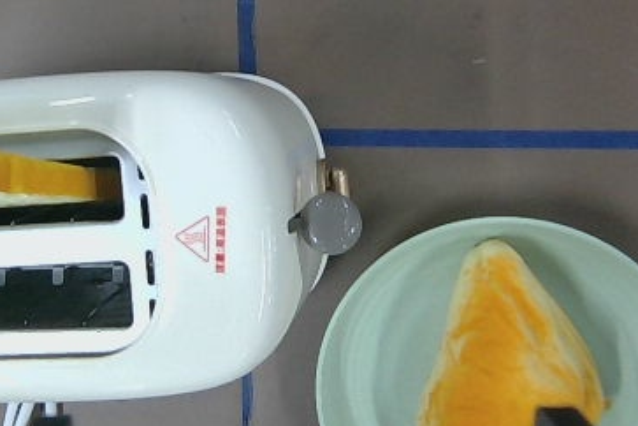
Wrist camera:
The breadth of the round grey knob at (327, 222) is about 24 millimeters.
